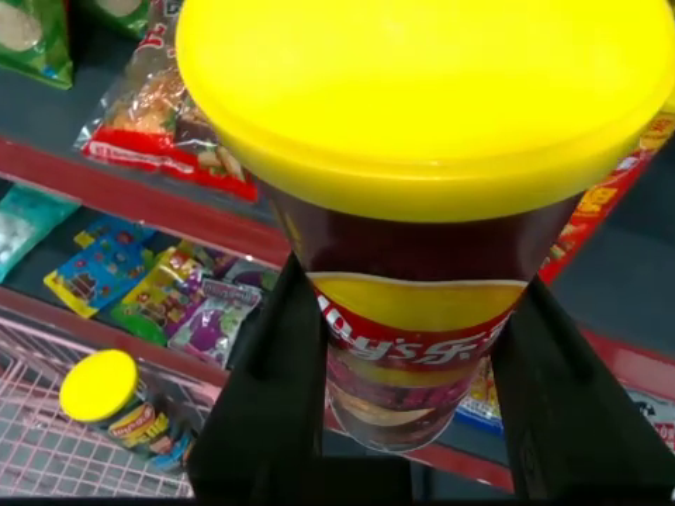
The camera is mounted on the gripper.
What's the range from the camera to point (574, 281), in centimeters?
41.8 cm
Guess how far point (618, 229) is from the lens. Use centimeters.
45.5 cm
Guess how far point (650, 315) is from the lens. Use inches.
15.7 in
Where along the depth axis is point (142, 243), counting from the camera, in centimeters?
87.6 cm
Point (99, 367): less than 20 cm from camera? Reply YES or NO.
NO
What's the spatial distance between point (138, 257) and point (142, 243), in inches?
1.3 in
